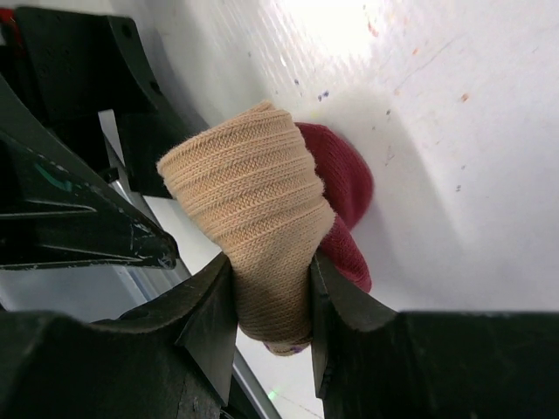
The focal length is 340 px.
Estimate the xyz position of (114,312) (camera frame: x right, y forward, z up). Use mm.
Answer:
(-198, 392, -120)

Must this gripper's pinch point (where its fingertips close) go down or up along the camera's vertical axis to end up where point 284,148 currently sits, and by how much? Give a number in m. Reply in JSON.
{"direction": "up", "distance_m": 0.038}

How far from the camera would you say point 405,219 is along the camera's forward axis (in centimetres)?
17.4

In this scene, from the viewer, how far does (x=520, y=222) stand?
0.484ft

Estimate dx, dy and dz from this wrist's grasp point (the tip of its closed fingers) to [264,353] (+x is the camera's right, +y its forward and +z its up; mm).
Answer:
(-13, 132, -102)

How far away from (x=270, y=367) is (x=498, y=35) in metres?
0.271

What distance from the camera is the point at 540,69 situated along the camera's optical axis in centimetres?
12.4

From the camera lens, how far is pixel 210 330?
9.3 centimetres

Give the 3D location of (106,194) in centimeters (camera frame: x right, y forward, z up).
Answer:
(-6.9, 13.2, 0.5)

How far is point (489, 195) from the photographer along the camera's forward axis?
0.490 ft

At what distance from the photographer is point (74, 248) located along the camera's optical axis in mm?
147

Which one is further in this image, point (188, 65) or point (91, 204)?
point (188, 65)

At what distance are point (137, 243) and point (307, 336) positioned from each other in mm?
76

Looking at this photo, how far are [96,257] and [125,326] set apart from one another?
0.315 feet

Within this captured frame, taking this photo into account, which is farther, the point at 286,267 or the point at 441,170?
the point at 441,170

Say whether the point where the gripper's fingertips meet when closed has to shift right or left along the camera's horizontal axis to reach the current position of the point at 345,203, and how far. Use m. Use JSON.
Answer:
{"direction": "right", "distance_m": 0.030}

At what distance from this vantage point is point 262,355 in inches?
11.20

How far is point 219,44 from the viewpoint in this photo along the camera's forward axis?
0.188 meters

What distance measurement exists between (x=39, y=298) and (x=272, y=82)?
1.778 ft

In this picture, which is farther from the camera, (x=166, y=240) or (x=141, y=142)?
(x=141, y=142)

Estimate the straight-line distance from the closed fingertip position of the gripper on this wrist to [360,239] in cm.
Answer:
6.3

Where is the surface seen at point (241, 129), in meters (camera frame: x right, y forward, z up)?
(-0.014, 0.109, 0.025)

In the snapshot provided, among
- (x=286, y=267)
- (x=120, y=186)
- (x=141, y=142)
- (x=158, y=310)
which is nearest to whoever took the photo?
(x=158, y=310)

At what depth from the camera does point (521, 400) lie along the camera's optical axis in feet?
0.094

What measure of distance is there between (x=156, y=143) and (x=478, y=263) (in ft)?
0.592

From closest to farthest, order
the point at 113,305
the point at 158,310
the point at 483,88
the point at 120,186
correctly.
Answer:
1. the point at 158,310
2. the point at 483,88
3. the point at 120,186
4. the point at 113,305

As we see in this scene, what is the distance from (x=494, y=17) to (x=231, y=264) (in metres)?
0.132
